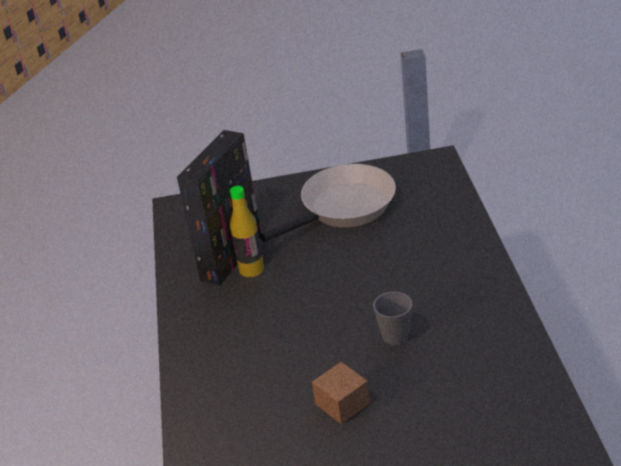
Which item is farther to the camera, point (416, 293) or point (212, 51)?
point (212, 51)

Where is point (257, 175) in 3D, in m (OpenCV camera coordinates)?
(-0.208, -0.226, 4.069)

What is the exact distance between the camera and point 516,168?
390.6 cm

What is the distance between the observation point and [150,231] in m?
3.850

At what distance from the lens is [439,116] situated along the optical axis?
14.001 feet

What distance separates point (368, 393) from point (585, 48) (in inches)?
116.62

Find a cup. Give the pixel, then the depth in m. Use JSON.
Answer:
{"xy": [393, 316], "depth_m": 2.161}

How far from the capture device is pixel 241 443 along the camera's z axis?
6.724ft

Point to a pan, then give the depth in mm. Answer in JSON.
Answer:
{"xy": [341, 198], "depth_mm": 2673}

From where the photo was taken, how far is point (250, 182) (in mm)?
2485

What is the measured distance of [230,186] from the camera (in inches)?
94.74

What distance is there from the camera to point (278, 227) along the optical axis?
2.495m

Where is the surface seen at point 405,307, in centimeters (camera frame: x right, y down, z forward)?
(20.4, 16.0, 222.5)

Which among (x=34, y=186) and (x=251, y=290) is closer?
(x=251, y=290)

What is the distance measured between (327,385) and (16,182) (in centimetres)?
254.2

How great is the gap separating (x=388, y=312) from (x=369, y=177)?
22.01 inches

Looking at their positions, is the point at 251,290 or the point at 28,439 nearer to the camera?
the point at 251,290

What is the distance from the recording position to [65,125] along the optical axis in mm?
4561

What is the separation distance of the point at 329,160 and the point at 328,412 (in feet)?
6.951
